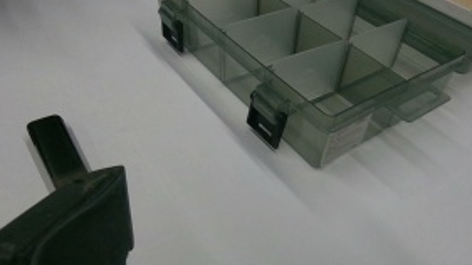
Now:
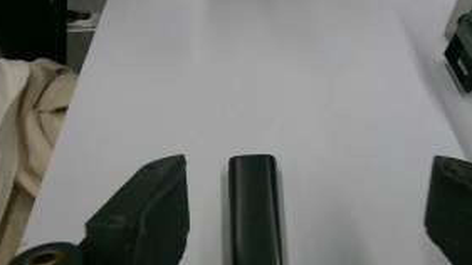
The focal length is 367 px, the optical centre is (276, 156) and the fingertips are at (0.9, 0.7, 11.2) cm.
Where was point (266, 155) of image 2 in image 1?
[53, 116]
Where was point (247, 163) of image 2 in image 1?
[42, 125]
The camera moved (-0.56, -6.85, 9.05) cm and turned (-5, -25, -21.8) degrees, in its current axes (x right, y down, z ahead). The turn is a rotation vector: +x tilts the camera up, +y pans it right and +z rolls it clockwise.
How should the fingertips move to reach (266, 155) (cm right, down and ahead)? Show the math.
In image 1: (53, 116)
Lens distortion: small
Corrected for the turn = (53, 116) rotated by (5, 25, 21.8) degrees = (262, 48)
Disparity in y = 48 - 155 = -107 px
Pixels from centre = 48 - 156 = -108 px
Depth = (focal length · move down - pixels from centre · move ahead) / disparity = (367 · (-6.85) - (-108) · 9.05) / (-107) = (-2513.95 - (-977.4)) / (-107) = -1536.55 / (-107) = 14.4 cm
Right of the camera = (x - centre x) · depth / focal length = (266 - 276) · 14.4 / 367 = -0.4 cm
Down from the camera = (y - centre y) · depth / focal length = (155 - 156) · 14.4 / 367 = 0.0 cm
From the fingertips = (right, down, depth) - fingertips = (-0.4, 0.0, 14.4) - (0.9, 0.7, 11.2) = (-1.3, -0.7, 3.2) cm
Between the fingers? no
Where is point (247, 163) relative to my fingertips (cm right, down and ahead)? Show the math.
In image 1: (42, 125)
Lens distortion: small
Corrected for the turn = (42, 125) rotated by (5, 25, 21.8) degrees = (251, 53)
Disparity in y = 53 - 163 = -110 px
Pixels from centre = 53 - 156 = -103 px
Depth = (focal length · move down - pixels from centre · move ahead) / disparity = (367 · (-6.85) - (-103) · 9.05) / (-110) = (-2513.95 - (-932.15)) / (-110) = -1581.8 / (-110) = 14.4 cm
Right of the camera = (x - centre x) · depth / focal length = (247 - 276) · 14.4 / 367 = -1.1 cm
Down from the camera = (y - centre y) · depth / focal length = (163 - 156) · 14.4 / 367 = 0.3 cm
From the fingertips = (right, down, depth) - fingertips = (-1.1, 0.3, 14.4) - (0.9, 0.7, 11.2) = (-2.0, -0.4, 3.2) cm
Between the fingers? no
